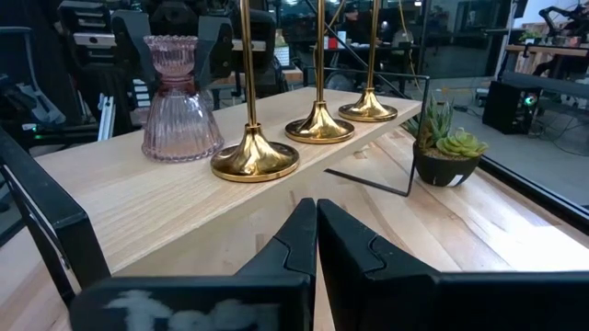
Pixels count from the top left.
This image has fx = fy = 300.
| the spot at [214, 264] vs the spot at [166, 74] nearer | The spot at [166, 74]. |
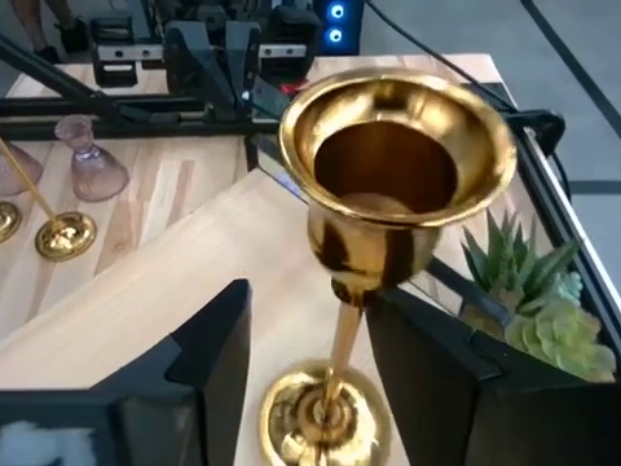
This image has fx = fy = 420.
| the spot at [153, 320] vs the spot at [211, 443] nearer | The spot at [211, 443]. |
